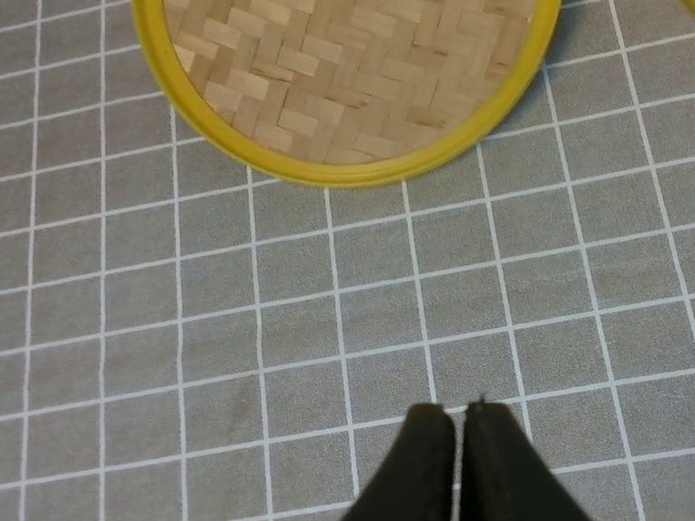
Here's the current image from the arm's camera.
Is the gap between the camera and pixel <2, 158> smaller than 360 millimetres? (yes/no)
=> no
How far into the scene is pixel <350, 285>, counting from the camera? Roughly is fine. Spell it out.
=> four hundred seventy-six millimetres
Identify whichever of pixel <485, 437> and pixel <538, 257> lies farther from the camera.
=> pixel <538, 257>
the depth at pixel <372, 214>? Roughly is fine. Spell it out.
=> four hundred eighty-seven millimetres
